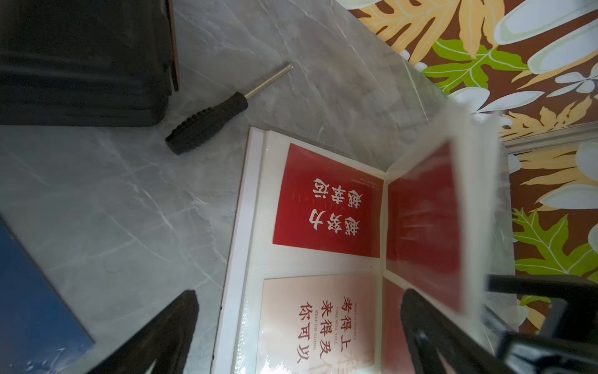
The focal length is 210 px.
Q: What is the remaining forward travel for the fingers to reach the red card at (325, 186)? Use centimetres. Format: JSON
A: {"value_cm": 15}
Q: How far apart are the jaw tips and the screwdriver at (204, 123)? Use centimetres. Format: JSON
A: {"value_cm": 14}
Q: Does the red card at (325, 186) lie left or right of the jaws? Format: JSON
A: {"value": "right"}
